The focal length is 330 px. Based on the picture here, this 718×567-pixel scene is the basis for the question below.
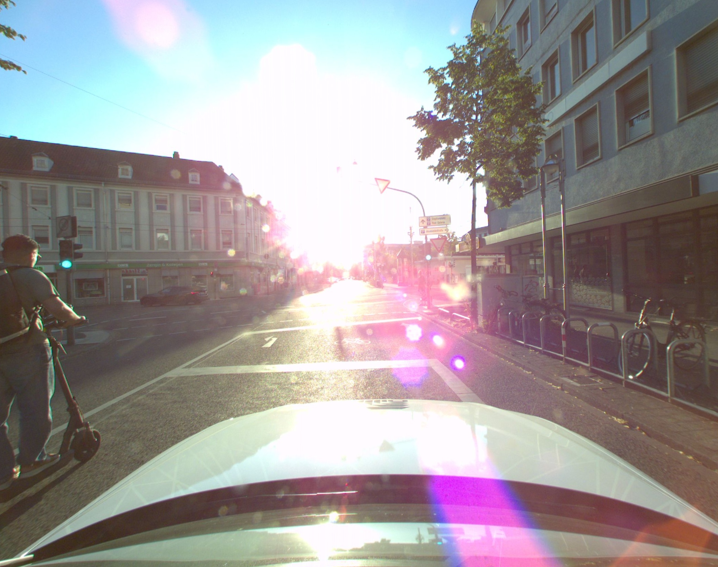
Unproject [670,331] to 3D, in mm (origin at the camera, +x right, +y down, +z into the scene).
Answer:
(4511, 681, 4573)

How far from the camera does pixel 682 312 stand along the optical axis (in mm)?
4641

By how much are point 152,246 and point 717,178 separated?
37939mm

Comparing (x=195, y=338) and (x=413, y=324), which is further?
(x=413, y=324)

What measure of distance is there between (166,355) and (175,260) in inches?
1179

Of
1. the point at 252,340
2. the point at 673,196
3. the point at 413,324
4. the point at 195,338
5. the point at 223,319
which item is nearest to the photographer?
the point at 673,196

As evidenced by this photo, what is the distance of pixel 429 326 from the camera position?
10.3 metres

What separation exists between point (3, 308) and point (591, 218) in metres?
10.8

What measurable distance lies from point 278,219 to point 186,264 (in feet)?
64.9

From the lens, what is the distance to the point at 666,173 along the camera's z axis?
802 cm

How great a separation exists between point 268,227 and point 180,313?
3057cm

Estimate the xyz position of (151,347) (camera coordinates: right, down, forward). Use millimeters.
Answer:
(-5197, 1580, 8682)

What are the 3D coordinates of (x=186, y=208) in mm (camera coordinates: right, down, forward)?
(-17237, -7505, 34178)

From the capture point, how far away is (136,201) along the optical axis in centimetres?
3243

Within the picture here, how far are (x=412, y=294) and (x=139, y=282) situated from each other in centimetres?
2602

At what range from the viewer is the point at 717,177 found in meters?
5.58

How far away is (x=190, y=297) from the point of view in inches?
968

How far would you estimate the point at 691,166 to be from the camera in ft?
24.3

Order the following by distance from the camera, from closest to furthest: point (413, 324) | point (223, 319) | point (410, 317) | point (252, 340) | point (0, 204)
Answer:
point (252, 340) < point (413, 324) < point (410, 317) < point (223, 319) < point (0, 204)

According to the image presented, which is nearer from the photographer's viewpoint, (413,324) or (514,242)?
(413,324)

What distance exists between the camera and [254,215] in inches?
1592

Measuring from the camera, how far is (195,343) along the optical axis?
8846 millimetres

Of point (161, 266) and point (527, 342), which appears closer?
point (527, 342)
